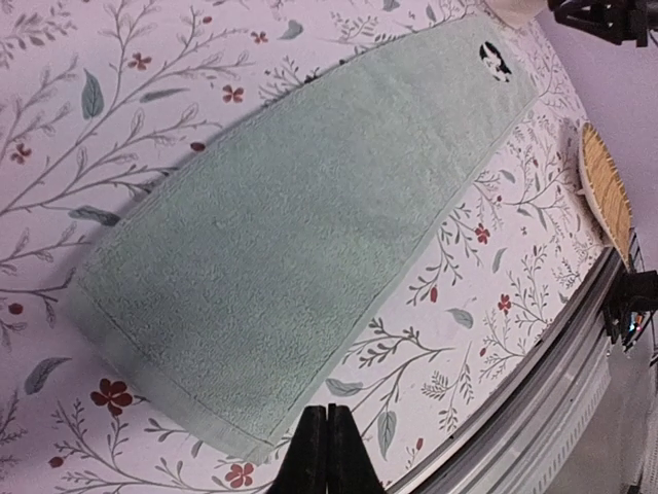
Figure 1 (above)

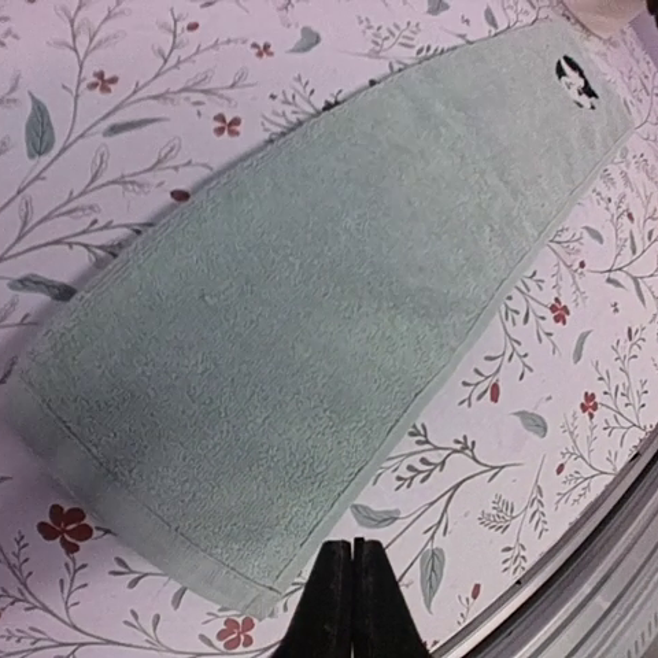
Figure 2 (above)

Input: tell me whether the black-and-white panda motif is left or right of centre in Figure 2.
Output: Right
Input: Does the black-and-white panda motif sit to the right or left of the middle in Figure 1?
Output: Right
